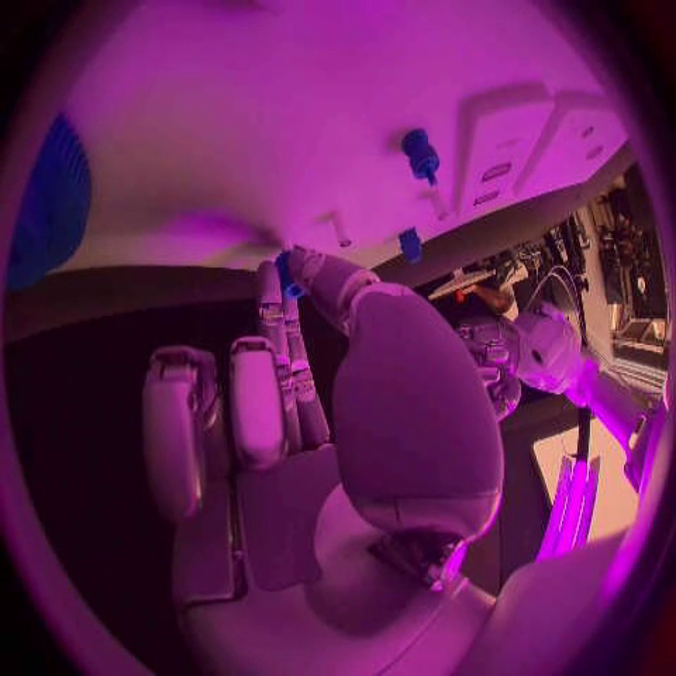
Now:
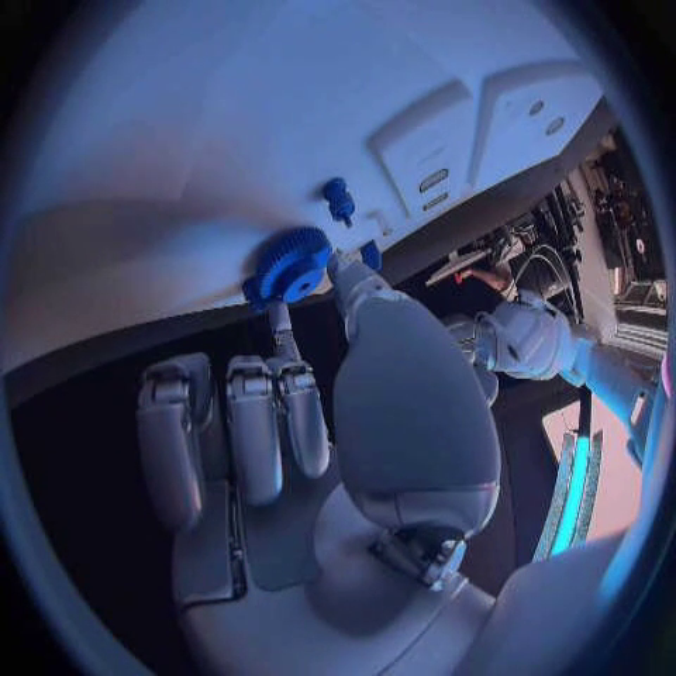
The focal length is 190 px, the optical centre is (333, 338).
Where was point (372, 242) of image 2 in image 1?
[413, 230]
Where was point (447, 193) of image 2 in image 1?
[497, 192]
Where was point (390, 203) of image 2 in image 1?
[448, 187]
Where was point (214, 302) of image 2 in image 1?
[232, 259]
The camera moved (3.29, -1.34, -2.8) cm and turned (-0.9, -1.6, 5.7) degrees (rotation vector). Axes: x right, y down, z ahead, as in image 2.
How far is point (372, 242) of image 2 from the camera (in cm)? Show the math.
In image 1: (413, 230)
Lens distortion: too large to triangulate
Depth: about 18.9 cm
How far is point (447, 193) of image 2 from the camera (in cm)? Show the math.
In image 1: (497, 192)
Lens distortion: too large to triangulate
Depth: about 12.8 cm
